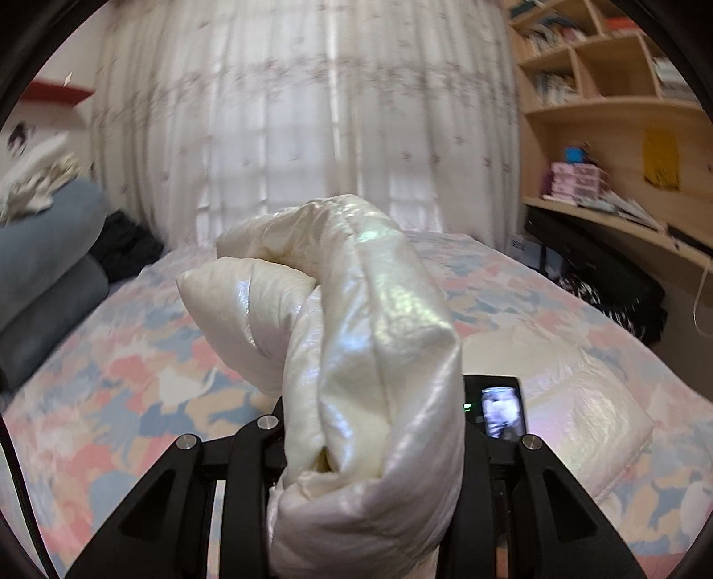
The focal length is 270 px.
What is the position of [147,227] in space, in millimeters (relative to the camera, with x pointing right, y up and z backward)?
(-1055, 382, -1066)

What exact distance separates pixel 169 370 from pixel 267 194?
3.418 feet

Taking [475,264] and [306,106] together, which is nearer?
[475,264]

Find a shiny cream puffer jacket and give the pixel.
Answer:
(370, 339)

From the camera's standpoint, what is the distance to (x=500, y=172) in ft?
3.609

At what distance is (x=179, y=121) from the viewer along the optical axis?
0.906 m

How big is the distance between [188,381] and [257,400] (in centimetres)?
14.5

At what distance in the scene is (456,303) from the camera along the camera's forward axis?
60.9cm

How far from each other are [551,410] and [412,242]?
88.4cm

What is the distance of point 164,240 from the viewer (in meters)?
1.109

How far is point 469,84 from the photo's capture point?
921 mm

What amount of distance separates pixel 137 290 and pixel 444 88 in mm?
1507

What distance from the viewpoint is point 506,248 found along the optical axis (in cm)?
127.7

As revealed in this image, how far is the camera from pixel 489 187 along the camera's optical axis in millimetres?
1103

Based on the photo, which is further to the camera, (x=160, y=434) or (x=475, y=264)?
(x=475, y=264)

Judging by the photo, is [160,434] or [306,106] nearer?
[160,434]

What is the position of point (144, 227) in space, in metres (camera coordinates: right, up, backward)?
(-1.071, 0.381, -1.061)

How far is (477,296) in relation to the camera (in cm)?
63.5
